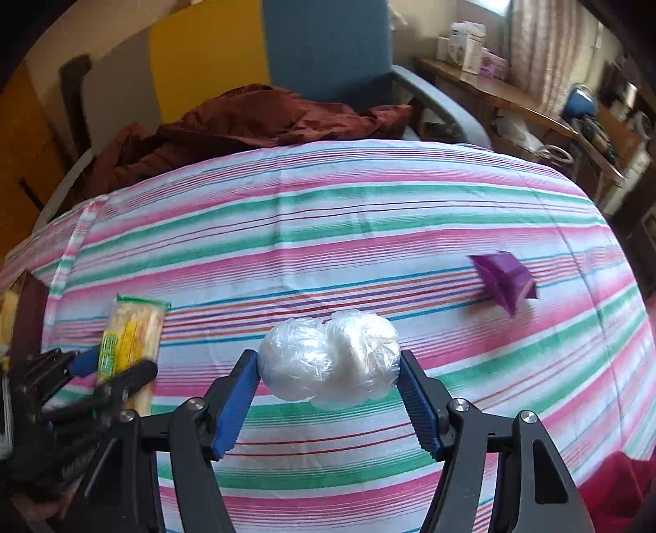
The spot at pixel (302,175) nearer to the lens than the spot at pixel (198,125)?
Yes
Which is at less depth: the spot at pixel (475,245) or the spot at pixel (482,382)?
The spot at pixel (482,382)
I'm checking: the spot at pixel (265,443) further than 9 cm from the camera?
Yes
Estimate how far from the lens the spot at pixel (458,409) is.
7.0 cm
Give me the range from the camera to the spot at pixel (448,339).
15.7 cm
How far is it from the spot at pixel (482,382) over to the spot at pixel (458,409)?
9.6 cm
